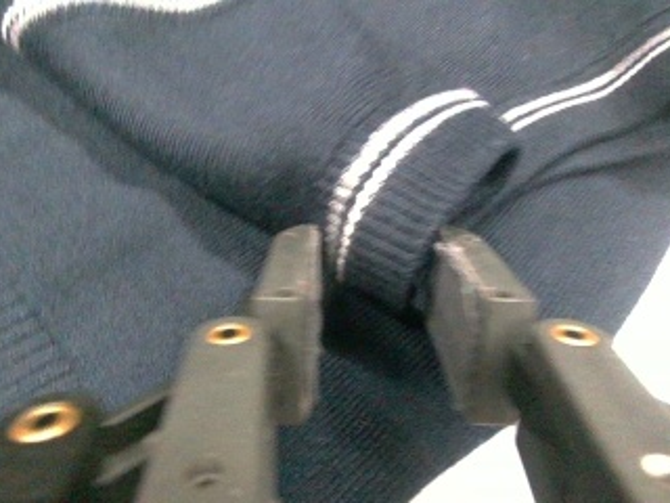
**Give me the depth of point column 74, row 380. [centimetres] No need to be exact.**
10

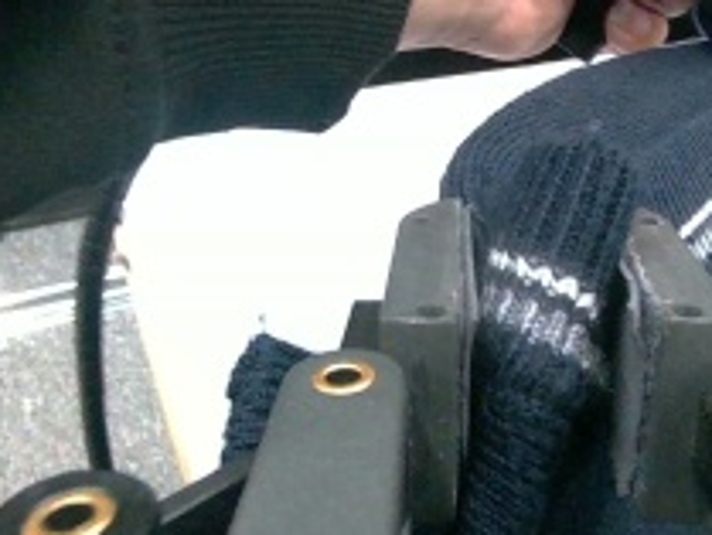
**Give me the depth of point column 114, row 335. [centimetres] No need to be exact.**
111

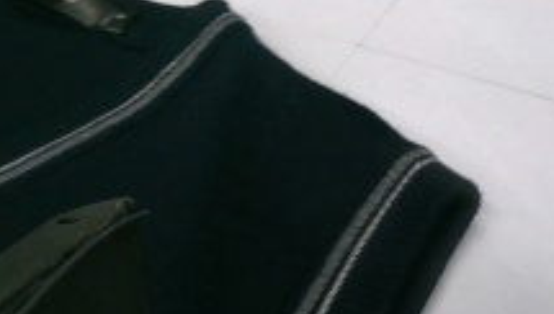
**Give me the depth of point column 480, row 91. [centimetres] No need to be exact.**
20

